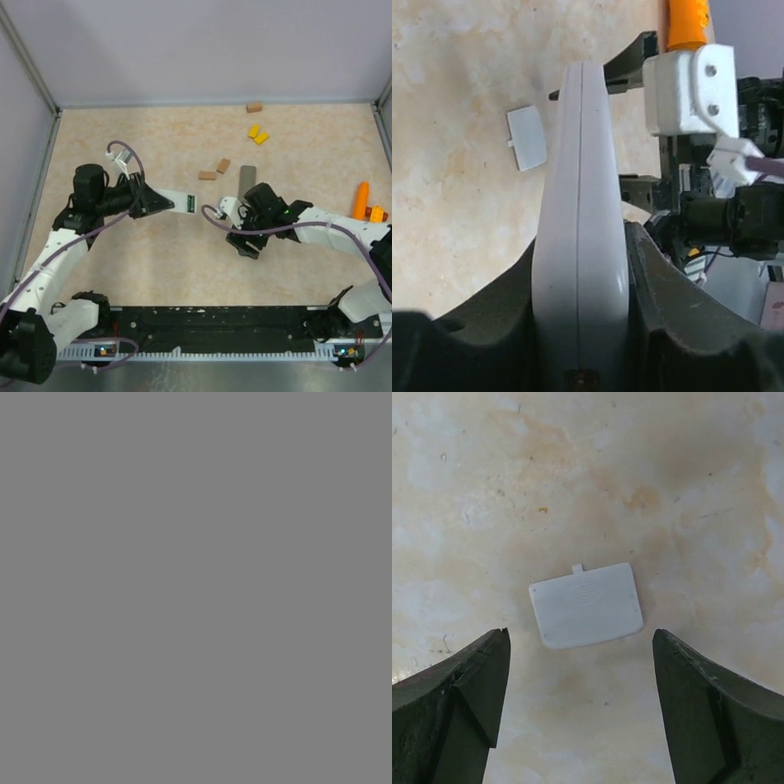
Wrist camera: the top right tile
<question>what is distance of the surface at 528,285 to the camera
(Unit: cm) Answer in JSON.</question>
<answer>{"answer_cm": 10.0}</answer>
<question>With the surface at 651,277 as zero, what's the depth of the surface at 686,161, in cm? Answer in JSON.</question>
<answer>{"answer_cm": 18.6}</answer>
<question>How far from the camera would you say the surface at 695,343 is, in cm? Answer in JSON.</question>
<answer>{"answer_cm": 6.9}</answer>
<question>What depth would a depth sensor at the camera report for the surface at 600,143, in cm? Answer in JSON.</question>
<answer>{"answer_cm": 11.7}</answer>
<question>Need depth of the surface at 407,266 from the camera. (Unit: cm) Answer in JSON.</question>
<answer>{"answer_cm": 31.2}</answer>
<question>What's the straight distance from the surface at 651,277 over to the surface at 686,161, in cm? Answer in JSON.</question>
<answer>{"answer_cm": 19.5}</answer>
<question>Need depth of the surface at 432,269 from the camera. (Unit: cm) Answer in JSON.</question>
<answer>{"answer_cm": 32.9}</answer>
